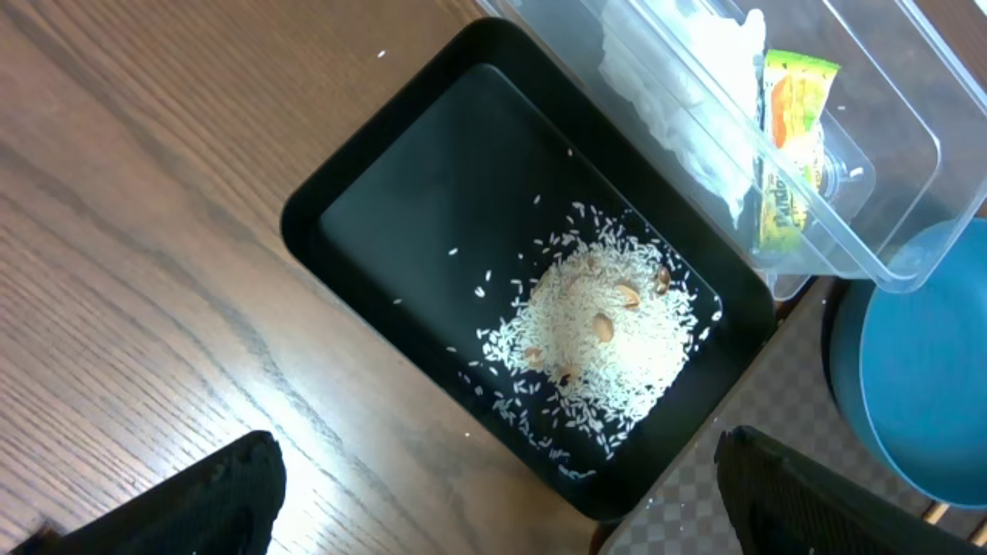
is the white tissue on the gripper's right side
Yes
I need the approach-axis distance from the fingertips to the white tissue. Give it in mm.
About 250 mm
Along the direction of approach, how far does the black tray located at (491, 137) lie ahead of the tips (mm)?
About 269 mm
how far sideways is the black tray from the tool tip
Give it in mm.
Left: 4 mm
